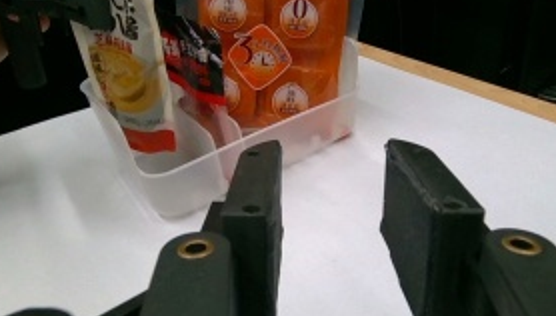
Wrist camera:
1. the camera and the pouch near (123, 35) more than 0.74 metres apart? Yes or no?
No
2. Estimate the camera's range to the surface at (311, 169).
40.1 centimetres
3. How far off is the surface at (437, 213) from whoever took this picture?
7.3 centimetres
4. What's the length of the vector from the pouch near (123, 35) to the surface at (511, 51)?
162.3 centimetres
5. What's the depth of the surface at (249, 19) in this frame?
41.0 centimetres
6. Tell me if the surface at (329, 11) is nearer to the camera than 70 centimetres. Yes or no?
Yes
